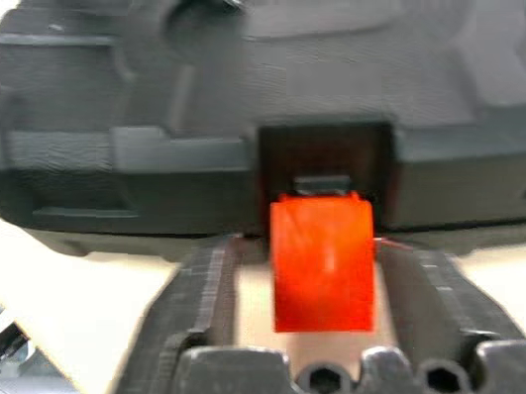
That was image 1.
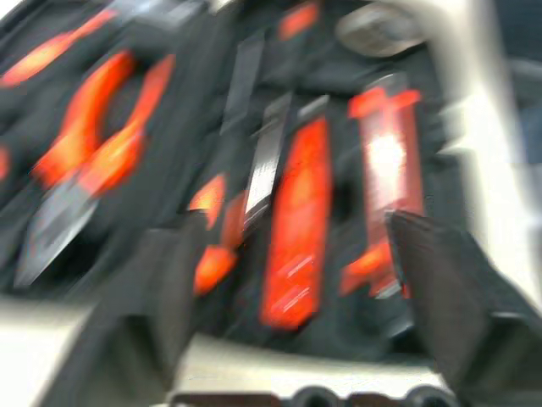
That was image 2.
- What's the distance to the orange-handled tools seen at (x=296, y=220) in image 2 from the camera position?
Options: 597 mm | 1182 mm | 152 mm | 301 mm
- 152 mm
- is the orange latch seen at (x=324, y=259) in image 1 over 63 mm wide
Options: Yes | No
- No
